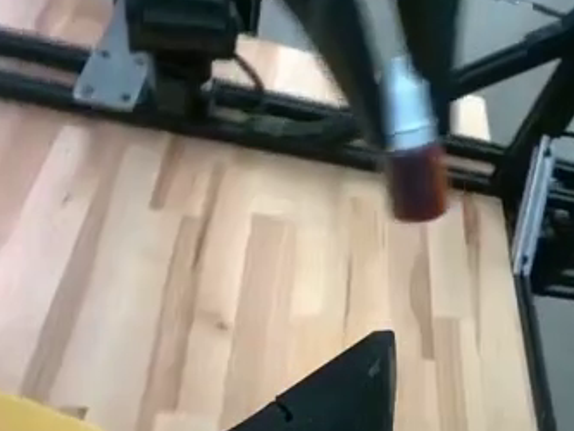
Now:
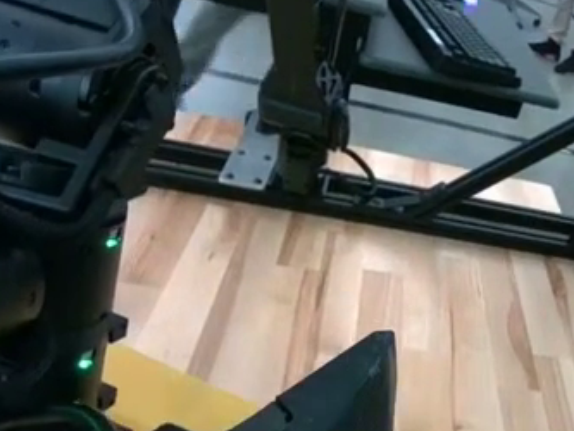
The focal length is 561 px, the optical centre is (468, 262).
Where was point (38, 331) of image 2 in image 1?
moved
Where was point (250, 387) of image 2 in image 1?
[111, 371]
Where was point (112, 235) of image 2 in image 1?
moved
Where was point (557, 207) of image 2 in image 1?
[486, 133]
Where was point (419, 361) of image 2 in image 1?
[308, 327]
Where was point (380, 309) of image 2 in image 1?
[269, 266]
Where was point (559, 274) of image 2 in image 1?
[475, 216]
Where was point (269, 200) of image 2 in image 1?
[141, 121]
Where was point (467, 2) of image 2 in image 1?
out of view
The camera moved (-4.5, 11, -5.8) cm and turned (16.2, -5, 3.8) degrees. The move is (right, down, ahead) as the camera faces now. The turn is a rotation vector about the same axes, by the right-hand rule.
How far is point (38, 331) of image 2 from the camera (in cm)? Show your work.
In image 1: it moved, so can't triangulate
Depth ≈ 22.3 cm
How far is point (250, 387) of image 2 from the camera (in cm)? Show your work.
In image 1: (111, 371)
Lens distortion: small
Without the rotation = (111, 371) rotated by (-16.2, 5, -3.8) degrees = (157, 564)
Shift in y = 564 - 387 = 177 px
Pixels from centre = 564 - 262 = 302 px
Depth = (focal length × move down - pixels from centre × move ahead) / shift = (561 × 11 - 302 × (-5.8)) / 177 = (6171 - (-1751.6)) / 177 = 7922.6 / 177 = 44.8 cm
